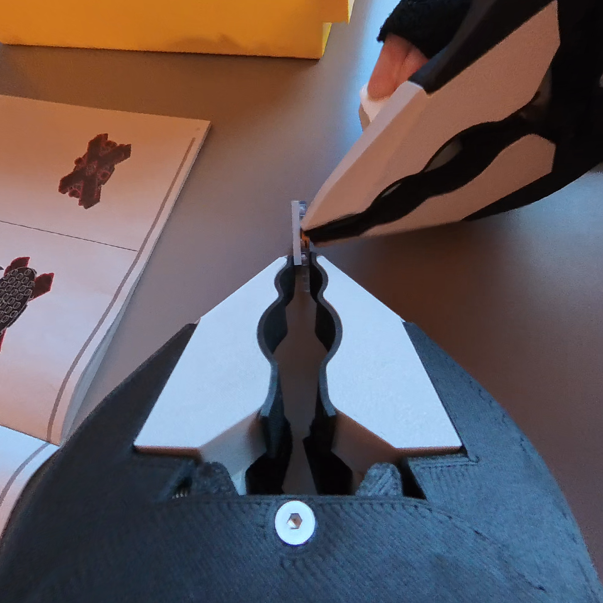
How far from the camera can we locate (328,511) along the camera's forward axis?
5.3cm

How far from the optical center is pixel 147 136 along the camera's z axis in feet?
0.702

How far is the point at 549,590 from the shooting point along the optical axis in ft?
0.157

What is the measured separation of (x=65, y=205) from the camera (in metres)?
0.202

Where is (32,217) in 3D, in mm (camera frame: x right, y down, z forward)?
(-163, -52, 201)

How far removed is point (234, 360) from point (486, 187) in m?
0.122

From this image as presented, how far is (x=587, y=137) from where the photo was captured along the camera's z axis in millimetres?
127

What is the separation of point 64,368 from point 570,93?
24.1cm

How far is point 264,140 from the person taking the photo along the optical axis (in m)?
0.204

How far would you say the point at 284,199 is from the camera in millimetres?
188

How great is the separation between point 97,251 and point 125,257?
0.060ft

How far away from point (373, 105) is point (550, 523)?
0.143 metres

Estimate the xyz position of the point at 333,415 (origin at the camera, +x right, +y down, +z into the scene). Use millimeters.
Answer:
(6, 24, 72)

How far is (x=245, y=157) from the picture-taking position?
20.1 centimetres

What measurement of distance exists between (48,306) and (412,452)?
0.634 ft

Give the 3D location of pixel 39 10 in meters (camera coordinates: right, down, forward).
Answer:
(-0.183, -0.204, 0.227)

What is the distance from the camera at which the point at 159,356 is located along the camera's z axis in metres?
0.086

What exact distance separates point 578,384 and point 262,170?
7.41 inches
